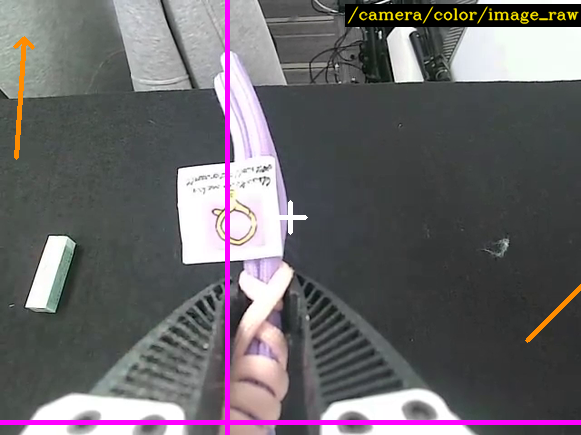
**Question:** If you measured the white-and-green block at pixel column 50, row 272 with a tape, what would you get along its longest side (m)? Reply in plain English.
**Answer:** I'd put the white-and-green block at pixel column 50, row 272 at 0.063 metres.

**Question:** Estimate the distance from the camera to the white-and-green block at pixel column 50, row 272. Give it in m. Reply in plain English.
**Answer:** Maybe 0.333 metres.

